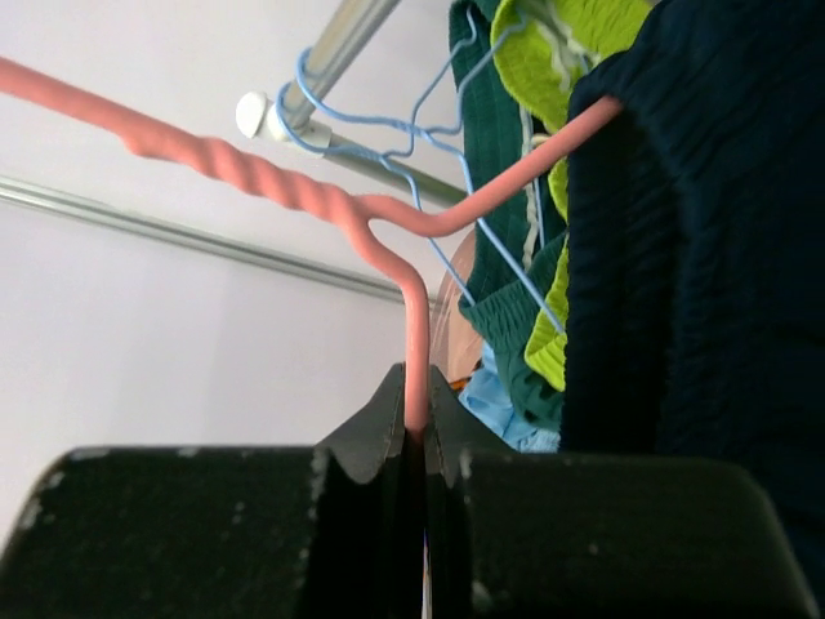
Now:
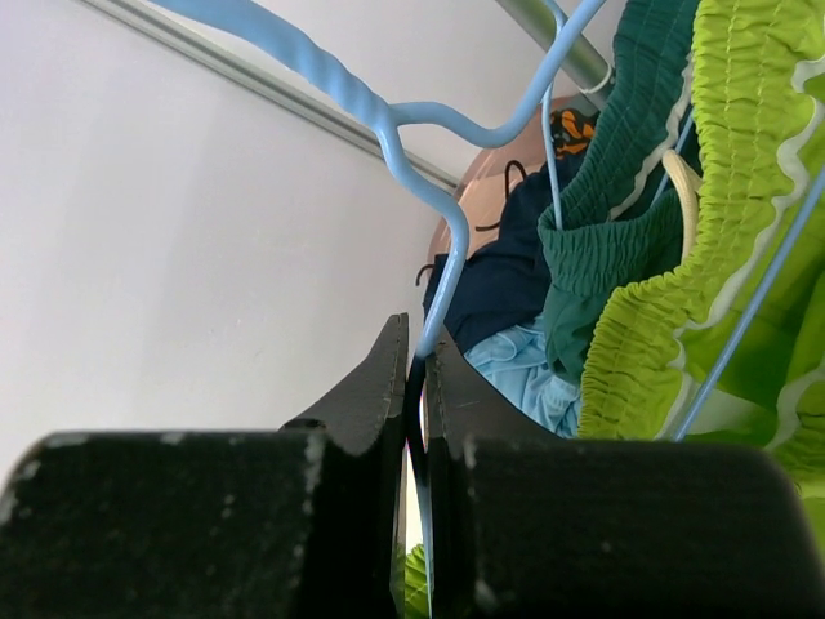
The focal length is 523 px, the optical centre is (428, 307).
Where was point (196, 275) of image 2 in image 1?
[235, 377]
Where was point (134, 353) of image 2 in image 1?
hidden
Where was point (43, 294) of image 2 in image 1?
[113, 414]
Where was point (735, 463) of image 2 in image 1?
on the gripper
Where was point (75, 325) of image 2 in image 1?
[141, 436]
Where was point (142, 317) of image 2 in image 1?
[194, 421]
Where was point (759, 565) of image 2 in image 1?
on the gripper
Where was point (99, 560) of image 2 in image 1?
on the gripper
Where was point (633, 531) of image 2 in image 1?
on the gripper
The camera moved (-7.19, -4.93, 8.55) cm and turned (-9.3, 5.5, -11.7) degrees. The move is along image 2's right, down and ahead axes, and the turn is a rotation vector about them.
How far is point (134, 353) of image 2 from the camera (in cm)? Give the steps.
Same point in image 1: hidden, so can't triangulate
Depth by eye ≈ 67.3 cm
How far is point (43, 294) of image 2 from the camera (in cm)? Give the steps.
Same point in image 1: (113, 414)
Lens distortion: small
Without the rotation = (113, 414) rotated by (9.3, -5.5, 11.7) degrees = (37, 258)
Disparity in y = 258 - 294 = -36 px
Pixels from centre = 258 - 307 = -49 px
Depth = (focal length · move down - pixels from centre · move ahead) / disparity = (523 · (-4.93) - (-49) · 8.55) / (-36) = (-2578.39 - (-418.95)) / (-36) = -2159.44 / (-36) = 60.0 cm
